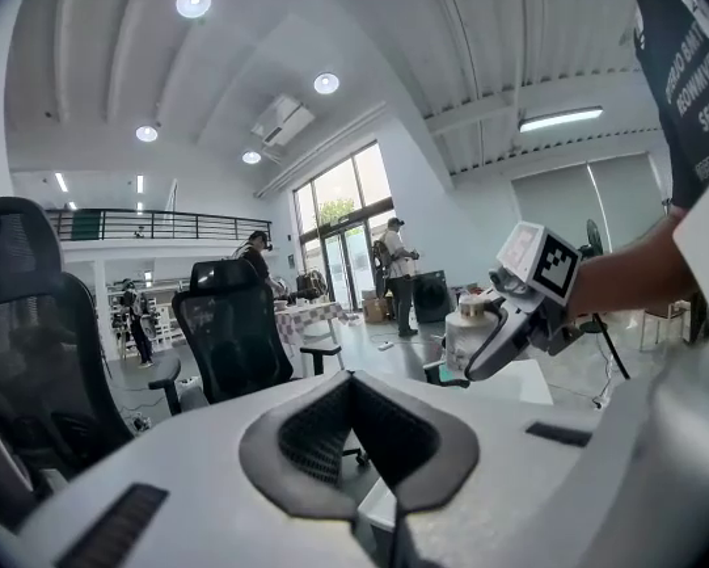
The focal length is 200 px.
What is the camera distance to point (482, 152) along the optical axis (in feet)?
8.673

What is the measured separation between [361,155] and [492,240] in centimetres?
397.9

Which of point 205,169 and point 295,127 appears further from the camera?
point 205,169

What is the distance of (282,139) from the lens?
15.259 ft

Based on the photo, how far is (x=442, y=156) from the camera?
2.588 m

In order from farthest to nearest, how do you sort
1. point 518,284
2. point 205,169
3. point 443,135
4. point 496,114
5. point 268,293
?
point 205,169 → point 443,135 → point 496,114 → point 268,293 → point 518,284

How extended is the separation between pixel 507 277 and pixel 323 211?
19.758ft

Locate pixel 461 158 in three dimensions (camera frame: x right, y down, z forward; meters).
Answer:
(1.878, -2.150, 2.839)

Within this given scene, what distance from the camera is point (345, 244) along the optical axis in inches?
214.01

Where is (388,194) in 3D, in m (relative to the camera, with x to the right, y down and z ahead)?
(0.856, -2.201, 4.609)

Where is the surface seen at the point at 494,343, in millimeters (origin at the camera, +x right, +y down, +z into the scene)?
(160, 68, 198)

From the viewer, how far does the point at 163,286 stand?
13.790 feet

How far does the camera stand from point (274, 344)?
1.014 meters

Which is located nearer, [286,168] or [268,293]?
[268,293]

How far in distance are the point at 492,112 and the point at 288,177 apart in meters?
5.686

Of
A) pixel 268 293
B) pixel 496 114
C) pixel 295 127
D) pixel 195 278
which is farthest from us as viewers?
pixel 295 127

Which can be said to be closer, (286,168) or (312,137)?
(312,137)

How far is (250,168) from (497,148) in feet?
23.920

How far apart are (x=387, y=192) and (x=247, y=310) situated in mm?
4609

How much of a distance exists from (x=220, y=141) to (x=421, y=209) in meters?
6.203

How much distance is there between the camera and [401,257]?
9.792 ft

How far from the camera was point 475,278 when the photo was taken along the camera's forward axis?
11.648 ft

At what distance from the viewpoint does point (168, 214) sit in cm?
411.7
